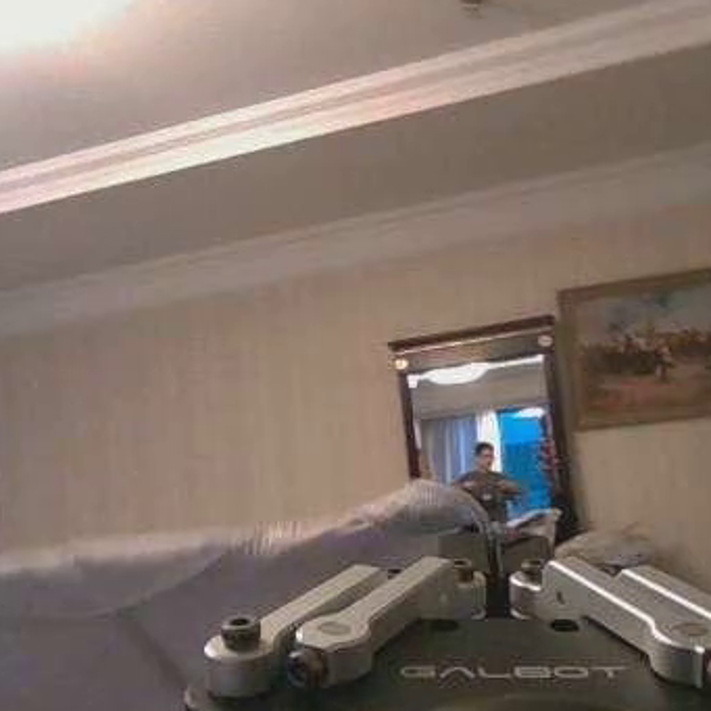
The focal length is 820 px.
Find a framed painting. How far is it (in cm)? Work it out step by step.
Pixel: (666, 345)
Opposite edges: (649, 278), (670, 421)
Apparent span = √((670 - 649)² + (421 - 278)²) = 145 px
True span ≈ 61.8 cm
Distance = focal length · true span / apparent span = 820 · 61.8 / 145 = 349.5 cm
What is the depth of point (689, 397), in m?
3.431
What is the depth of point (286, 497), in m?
3.898
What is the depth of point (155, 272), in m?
4.244
